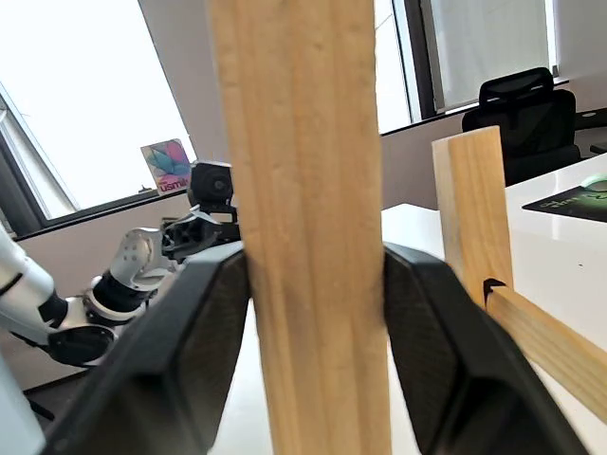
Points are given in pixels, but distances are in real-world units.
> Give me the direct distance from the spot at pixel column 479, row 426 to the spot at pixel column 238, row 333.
6.0cm
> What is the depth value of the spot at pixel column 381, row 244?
8.4cm
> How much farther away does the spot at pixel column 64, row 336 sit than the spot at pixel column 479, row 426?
28.8cm
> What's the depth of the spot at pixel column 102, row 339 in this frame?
36.0cm
